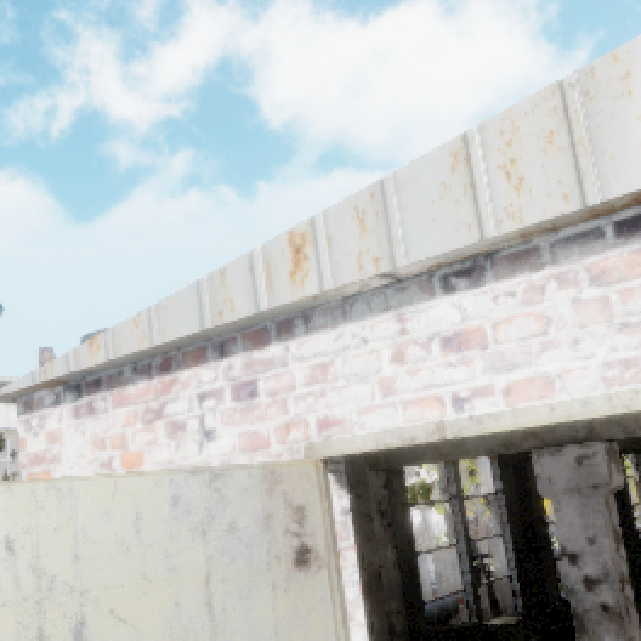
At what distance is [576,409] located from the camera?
4.38 metres

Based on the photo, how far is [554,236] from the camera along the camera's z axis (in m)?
4.58

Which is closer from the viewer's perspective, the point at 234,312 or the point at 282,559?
the point at 282,559

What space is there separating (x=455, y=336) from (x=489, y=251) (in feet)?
1.72

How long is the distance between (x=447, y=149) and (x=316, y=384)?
1.70 metres

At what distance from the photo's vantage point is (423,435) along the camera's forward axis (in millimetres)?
4843

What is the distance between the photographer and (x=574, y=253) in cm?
451

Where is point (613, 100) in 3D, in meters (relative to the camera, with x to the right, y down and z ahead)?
(1.39, -1.06, 4.26)

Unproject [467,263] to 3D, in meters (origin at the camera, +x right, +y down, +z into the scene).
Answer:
(0.82, -0.31, 4.85)

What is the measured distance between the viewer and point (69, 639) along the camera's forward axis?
3.92 metres

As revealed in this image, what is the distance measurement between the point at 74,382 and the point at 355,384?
2.98 metres

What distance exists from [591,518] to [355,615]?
528 cm

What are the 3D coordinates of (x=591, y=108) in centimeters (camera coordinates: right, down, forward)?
(131, -104, 431)

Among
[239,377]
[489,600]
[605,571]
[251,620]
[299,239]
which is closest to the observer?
[251,620]

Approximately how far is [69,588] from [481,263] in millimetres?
3002

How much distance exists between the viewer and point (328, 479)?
527 cm

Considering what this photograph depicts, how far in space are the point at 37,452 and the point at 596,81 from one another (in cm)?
546

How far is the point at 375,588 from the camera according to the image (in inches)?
434

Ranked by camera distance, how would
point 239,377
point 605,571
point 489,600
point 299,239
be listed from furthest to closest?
point 489,600 → point 605,571 → point 239,377 → point 299,239

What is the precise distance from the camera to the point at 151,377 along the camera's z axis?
625 centimetres

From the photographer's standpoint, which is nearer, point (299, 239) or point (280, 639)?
point (280, 639)

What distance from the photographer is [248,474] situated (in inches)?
191

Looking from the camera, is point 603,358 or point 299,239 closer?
point 603,358
